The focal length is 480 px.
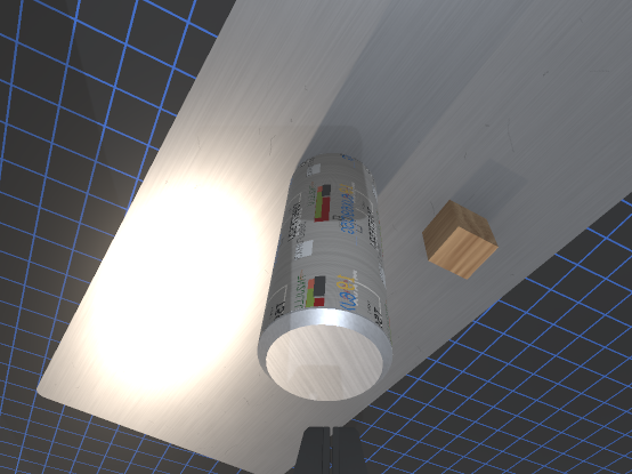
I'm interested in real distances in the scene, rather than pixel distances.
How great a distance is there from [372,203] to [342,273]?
0.233ft

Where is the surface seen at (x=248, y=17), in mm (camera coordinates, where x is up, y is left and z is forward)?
(110, 34, 236)

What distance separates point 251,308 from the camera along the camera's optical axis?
0.357 m

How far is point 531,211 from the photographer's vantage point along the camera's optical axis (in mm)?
294

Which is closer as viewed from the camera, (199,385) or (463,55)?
(463,55)

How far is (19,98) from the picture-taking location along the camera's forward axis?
0.270 m

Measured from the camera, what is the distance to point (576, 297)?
33.5cm

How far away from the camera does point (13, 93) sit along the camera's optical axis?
0.268 meters

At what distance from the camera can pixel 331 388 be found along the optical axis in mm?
192

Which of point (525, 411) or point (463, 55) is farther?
point (525, 411)

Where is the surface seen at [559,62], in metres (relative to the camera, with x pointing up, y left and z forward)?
(0.090, -0.126, 0.240)

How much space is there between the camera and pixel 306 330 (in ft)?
0.568

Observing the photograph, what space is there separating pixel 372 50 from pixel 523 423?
357 millimetres

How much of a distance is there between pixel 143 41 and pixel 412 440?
399mm

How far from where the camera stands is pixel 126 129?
277 mm

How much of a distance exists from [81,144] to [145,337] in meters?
0.166
